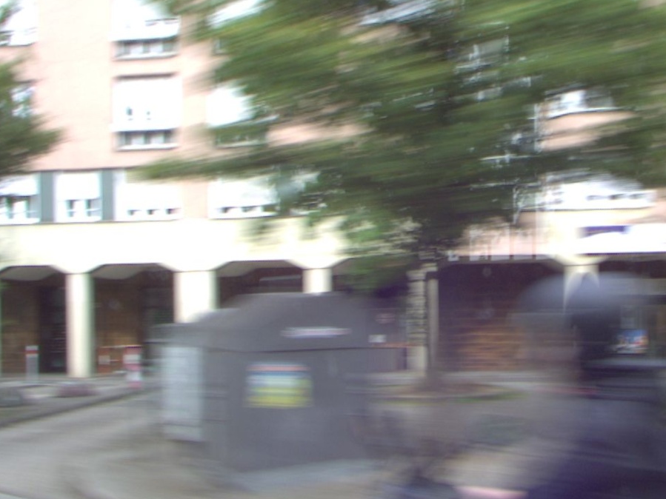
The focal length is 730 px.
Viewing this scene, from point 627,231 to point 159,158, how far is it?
1602 centimetres

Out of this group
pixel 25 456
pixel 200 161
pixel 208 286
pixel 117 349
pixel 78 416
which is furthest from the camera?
pixel 117 349

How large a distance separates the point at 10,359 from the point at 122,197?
7.73 m

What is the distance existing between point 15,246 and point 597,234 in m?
17.9

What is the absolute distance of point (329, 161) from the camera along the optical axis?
263 inches

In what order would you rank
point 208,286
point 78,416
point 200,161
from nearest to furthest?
1. point 200,161
2. point 78,416
3. point 208,286

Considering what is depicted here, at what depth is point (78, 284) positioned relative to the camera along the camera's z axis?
2383cm

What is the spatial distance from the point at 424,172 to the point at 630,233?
14.8 meters

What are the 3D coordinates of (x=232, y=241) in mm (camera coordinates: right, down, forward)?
(-2952, -186, 22731)

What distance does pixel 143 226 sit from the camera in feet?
77.0

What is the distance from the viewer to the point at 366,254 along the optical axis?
51.4 ft

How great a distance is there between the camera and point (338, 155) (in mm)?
6319

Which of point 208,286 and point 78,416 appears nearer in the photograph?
point 78,416

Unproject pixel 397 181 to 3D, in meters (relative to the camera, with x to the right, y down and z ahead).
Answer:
(0.76, -0.74, 8.40)

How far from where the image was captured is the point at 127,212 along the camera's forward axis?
2390 centimetres

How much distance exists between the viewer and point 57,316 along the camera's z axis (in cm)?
2789

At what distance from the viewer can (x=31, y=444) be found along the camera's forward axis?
1045cm

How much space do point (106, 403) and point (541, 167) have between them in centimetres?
1123

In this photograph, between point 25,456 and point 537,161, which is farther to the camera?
point 25,456

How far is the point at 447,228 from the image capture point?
26.4ft

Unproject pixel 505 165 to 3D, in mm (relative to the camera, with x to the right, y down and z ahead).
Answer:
(1857, -868, 7765)

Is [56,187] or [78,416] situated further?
[56,187]

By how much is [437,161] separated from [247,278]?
60.5 ft
